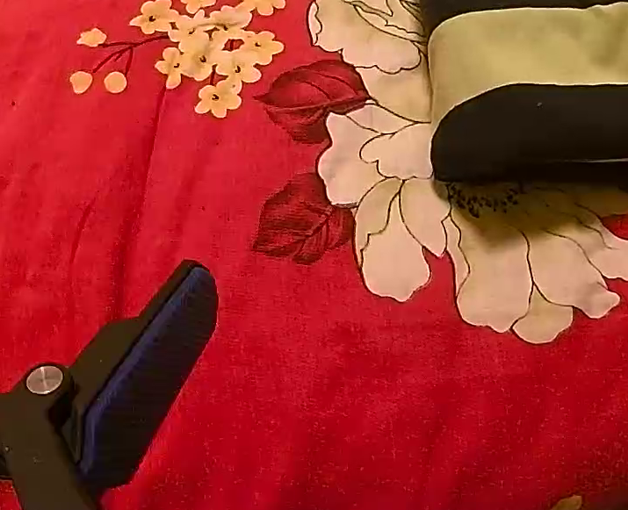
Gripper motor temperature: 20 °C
Operator: Measure how far pixel <393, 252> and the point at <595, 10> are from each other.
Robot: 14.6 centimetres
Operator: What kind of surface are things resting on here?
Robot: They are resting on red fabric printed with pale flowers and dark red leaves.
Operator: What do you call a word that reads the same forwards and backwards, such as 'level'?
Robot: A word that reads the same in both directions is called a palindrome.
Operator: Based on this photo, what's the distance between the red floral blanket at <84, 125> and pixel <63, 250>?
Robot: 6.5 centimetres
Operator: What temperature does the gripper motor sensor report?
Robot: 20 °C
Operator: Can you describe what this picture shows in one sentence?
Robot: A black gripper finger with a dark blue pad reaches in over red flower-printed cloth, with a black and pale yellow-green banded item at the top right.
Operator: the depth at the point at <595, 10>?
Robot: 20.5 centimetres
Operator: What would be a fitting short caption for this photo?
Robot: Gripper above red floral fabric
